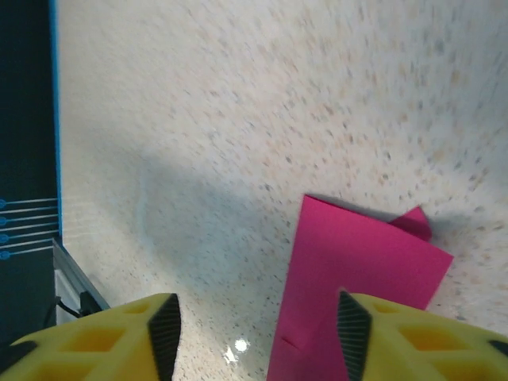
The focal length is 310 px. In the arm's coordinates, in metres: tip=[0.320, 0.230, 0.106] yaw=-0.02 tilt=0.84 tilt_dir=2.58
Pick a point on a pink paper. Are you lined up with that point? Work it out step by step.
Pink paper: pixel (350, 250)
Where the gripper would land if it went straight down: (384, 251)
Gap right in the picture ≈ -0.019 m
Gap up in the picture ≈ -0.003 m
Picture right, in the arm's axes = (cos(yaw), sin(yaw)) = (cos(-0.02), sin(-0.02)) = (1.000, -0.020)
Picture up, in the arm's axes = (-sin(yaw), cos(yaw)) = (0.020, 1.000)
Move = gap right × picture right + gap up × picture up = -0.019 × (1.000, -0.020) + (-0.003) × (0.020, 1.000) = (-0.019, -0.003) m
New position = tip + move = (0.320, 0.230) + (-0.019, -0.003) = (0.301, 0.227) m
Distance to move = √((-0.019)² + (-0.003)²) = 0.019 m
Lined up (within 0.02 m)? 0.019 < 0.02, so yes
